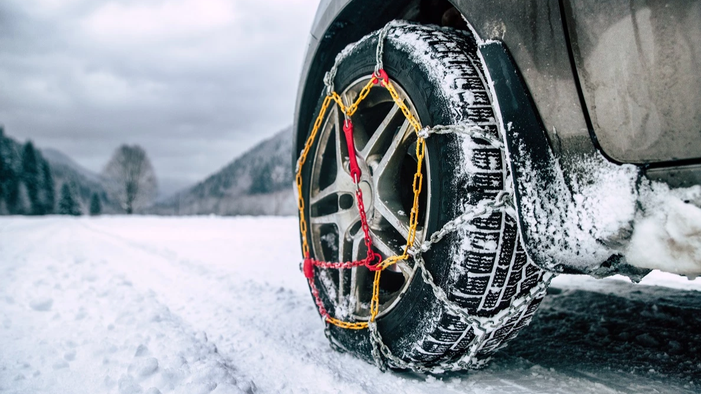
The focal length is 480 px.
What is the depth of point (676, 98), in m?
0.637
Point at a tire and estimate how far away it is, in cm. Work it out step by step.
Position in the image: (451, 190)
Opposite edges: (429, 28), (448, 361)
Apparent size = √((448 − 429)² + (361 − 28)²) = 334 px
Actual size ≈ 63.1 cm
Depth = focal length × actual size ÷ apparent size = 480 × 63.1 ÷ 334 = 90.7 cm
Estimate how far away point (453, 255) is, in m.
0.878
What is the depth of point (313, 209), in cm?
137.1
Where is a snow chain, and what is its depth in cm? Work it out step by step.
Position in the image: (410, 249)
Opposite edges: (340, 55), (452, 369)
Apparent size = √((452 − 340)² + (369 − 55)²) = 333 px
Actual size ≈ 65.9 cm
Depth = focal length × actual size ÷ apparent size = 480 × 65.9 ÷ 333 = 95.0 cm
